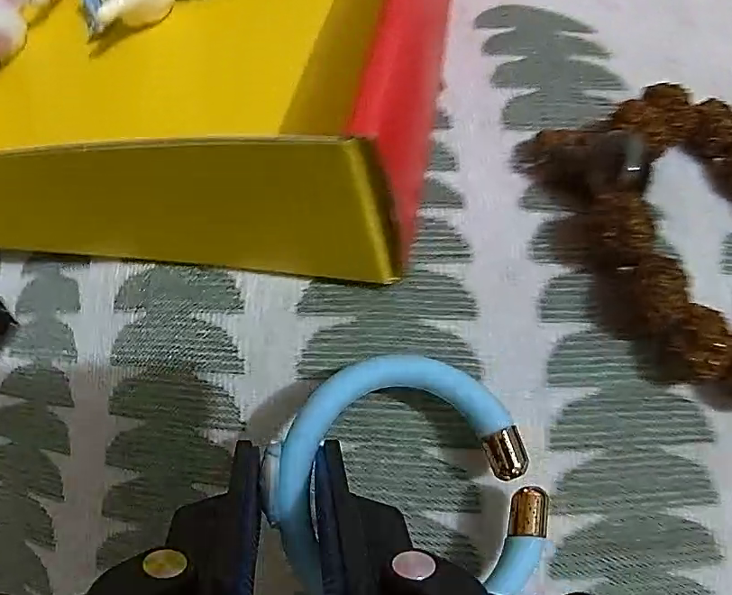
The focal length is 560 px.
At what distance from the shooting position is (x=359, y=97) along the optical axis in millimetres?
104

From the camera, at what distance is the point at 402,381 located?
0.413 feet

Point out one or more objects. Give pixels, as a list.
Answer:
- blue bangle (383,378)

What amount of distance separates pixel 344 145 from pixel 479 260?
0.06 metres

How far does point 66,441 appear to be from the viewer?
0.522 feet

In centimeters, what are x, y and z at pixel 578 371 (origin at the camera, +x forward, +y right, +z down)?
(13.6, 5.5, 1.8)

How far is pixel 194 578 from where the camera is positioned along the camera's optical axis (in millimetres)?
70

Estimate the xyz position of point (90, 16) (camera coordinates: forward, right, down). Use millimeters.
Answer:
(250, -144, -157)

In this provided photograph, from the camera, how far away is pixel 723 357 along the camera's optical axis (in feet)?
0.39

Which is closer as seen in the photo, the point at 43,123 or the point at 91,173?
the point at 91,173

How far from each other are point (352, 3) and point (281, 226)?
12.7 cm

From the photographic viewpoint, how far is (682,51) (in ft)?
0.60

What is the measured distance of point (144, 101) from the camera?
0.661ft

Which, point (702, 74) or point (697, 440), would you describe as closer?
point (697, 440)

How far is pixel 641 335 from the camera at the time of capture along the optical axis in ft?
0.45

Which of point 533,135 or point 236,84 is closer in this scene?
point 533,135

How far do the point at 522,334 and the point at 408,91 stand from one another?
6.7cm
